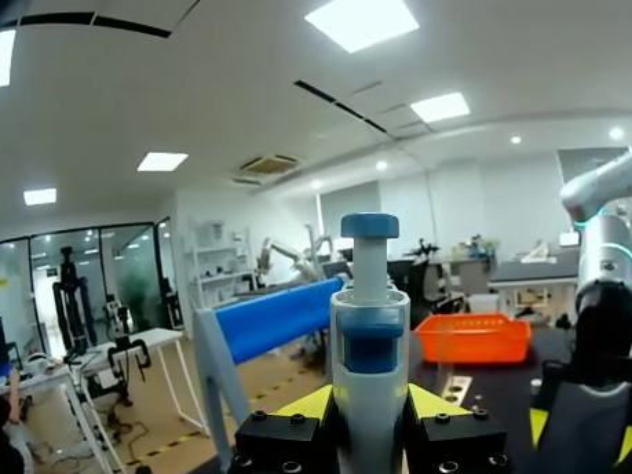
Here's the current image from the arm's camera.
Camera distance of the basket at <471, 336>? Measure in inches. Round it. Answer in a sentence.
In camera coordinates, the basket at <471, 336> has a depth of 23 in.
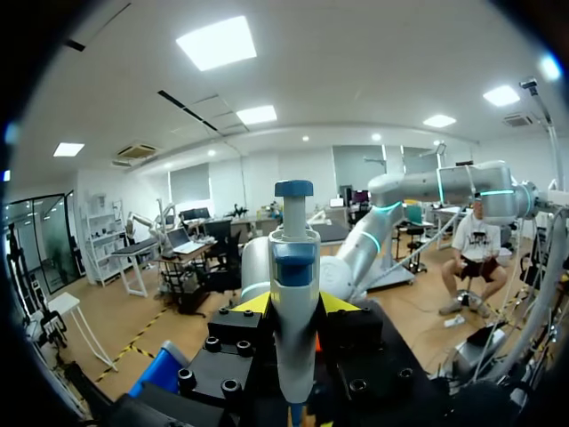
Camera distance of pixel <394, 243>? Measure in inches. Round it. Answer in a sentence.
In camera coordinates, pixel <394, 243> has a depth of 139 in.
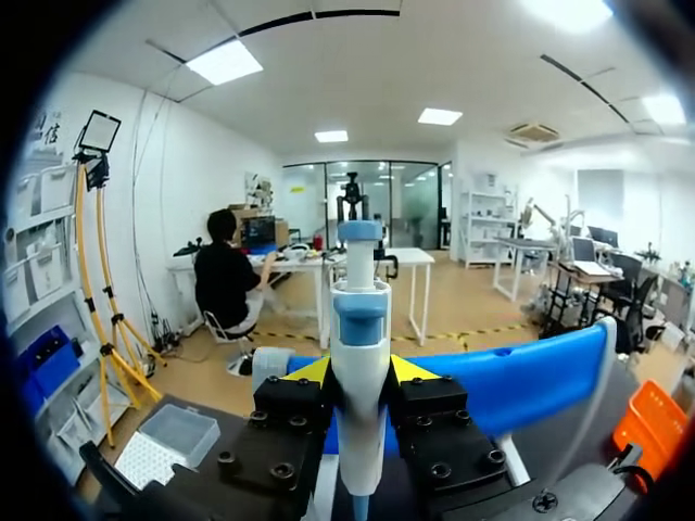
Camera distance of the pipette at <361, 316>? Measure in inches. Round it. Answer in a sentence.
In camera coordinates, the pipette at <361, 316> has a depth of 3 in.
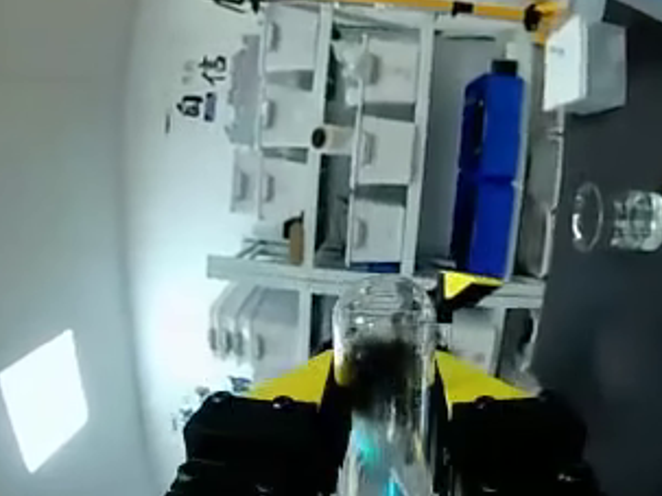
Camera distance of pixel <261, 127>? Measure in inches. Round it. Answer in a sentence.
In camera coordinates, pixel <261, 127> has a depth of 75 in.
